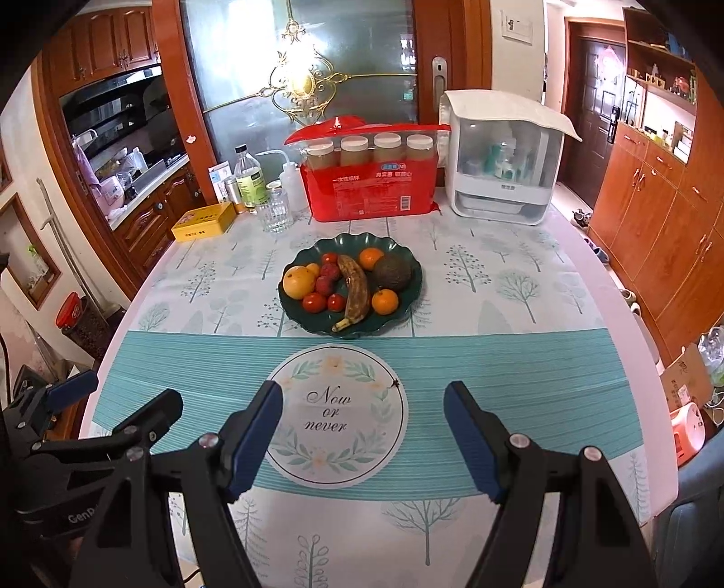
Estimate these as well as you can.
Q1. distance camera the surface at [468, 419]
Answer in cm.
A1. Roughly 9.3 cm from the viewpoint.

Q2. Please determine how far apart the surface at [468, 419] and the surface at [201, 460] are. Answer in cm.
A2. Around 9.5 cm.

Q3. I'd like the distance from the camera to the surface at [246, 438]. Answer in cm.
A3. Close to 8.2 cm.

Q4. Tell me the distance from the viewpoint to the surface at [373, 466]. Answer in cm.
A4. Close to 29.0 cm.

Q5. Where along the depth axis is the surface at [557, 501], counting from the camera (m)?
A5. Estimated at 0.218 m.

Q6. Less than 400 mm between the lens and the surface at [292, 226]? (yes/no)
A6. no

